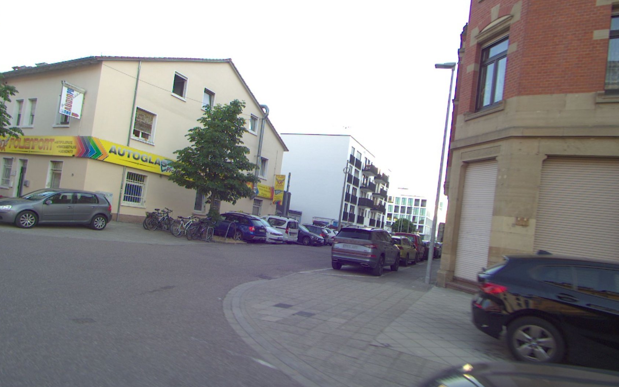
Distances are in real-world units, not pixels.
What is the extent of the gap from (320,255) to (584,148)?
40.5ft

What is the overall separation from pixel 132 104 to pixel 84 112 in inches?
92.8

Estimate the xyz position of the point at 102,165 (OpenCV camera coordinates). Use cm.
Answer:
(-1067, -140, 1821)

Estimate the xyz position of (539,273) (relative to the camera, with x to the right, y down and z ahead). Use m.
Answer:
(3.07, 1.03, 4.91)

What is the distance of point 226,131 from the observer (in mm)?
19413

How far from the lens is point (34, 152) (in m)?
19.7

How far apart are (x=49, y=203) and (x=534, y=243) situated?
15.6 m

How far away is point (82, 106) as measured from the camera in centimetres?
1822

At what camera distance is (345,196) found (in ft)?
184

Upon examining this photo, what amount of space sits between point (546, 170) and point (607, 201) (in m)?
1.44

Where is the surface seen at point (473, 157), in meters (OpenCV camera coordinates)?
(4.91, -1.03, 11.09)

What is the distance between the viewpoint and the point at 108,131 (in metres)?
18.4

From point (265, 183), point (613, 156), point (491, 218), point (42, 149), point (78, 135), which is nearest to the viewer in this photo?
point (613, 156)

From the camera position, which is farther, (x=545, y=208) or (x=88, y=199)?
(x=88, y=199)

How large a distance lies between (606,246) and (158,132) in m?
20.8

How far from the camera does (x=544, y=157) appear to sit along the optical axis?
9476 millimetres

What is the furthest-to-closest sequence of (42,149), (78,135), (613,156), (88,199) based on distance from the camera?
(42,149) > (78,135) > (88,199) > (613,156)

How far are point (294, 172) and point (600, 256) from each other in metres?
50.7

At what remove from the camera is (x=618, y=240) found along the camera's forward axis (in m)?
8.78

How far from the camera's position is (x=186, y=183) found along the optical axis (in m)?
19.3

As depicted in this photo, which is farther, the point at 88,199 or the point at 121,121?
the point at 121,121

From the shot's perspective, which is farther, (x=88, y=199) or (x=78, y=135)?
(x=78, y=135)

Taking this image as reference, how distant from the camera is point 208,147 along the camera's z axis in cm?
1785
